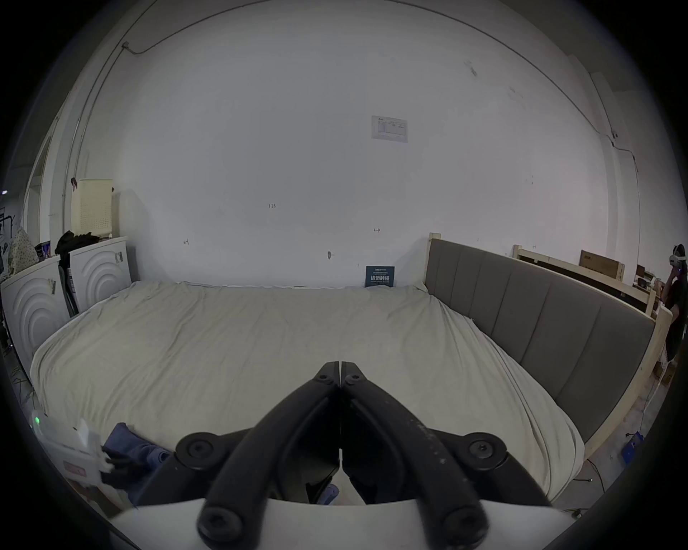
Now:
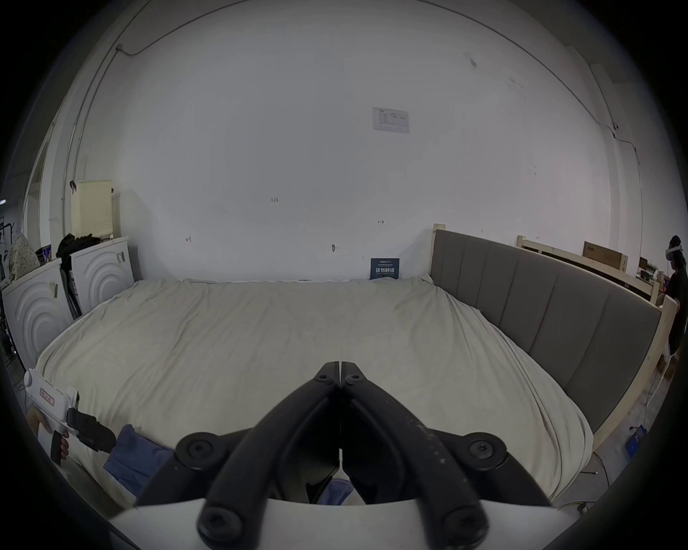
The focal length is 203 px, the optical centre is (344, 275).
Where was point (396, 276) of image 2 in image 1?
[390, 284]
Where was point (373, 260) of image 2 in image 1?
[368, 268]
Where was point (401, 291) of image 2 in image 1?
[395, 299]
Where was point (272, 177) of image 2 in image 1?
[270, 183]
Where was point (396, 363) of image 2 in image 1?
[387, 371]
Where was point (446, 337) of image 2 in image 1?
[438, 346]
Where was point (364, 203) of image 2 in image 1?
[361, 211]
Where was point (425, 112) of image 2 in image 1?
[423, 122]
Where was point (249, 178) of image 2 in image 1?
[247, 184]
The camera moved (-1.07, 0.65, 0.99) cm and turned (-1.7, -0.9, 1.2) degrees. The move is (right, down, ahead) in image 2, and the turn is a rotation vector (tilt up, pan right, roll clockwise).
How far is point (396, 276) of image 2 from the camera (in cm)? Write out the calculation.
In image 1: (390, 284)
Lens distortion: small
With the camera's turn undone = (390, 284) rotated by (1.7, 0.9, -1.2) degrees = (393, 277)
Shift in x = 393 - 396 = -3 px, too small to triangulate
Depth ≈ 124.1 cm
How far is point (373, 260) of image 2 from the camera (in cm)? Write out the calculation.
In image 1: (368, 268)
Lens distortion: small
With the camera's turn undone = (368, 268) rotated by (1.7, 0.9, -1.2) degrees = (371, 261)
Shift in x = 371 - 373 = -2 px, too small to triangulate
Depth ≈ 120.5 cm
